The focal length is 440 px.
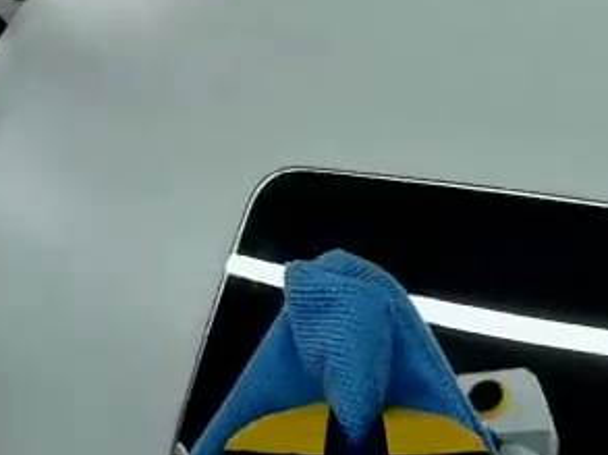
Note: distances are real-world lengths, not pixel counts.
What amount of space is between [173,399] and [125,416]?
0.030m

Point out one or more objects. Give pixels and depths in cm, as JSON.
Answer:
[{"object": "blue cleaning cloth", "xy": [345, 341], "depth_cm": 10.3}]

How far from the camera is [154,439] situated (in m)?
0.164

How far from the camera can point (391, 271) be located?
15.0 centimetres

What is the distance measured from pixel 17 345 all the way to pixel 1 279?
61 mm

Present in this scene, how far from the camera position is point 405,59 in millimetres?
191

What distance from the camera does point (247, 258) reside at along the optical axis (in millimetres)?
176

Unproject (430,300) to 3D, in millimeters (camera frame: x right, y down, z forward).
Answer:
(42, 25, 141)

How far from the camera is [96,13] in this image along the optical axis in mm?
365

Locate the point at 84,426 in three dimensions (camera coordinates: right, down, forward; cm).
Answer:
(-11.0, 9.9, 18.0)

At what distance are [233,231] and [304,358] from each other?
0.297 ft

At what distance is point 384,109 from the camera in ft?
0.604

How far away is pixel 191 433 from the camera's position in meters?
0.154

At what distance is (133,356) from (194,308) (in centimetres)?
4.0

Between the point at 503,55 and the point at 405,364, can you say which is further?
the point at 503,55

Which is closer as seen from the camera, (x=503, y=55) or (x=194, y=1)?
(x=503, y=55)

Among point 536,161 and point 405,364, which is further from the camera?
point 536,161

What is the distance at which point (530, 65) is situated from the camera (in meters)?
0.165
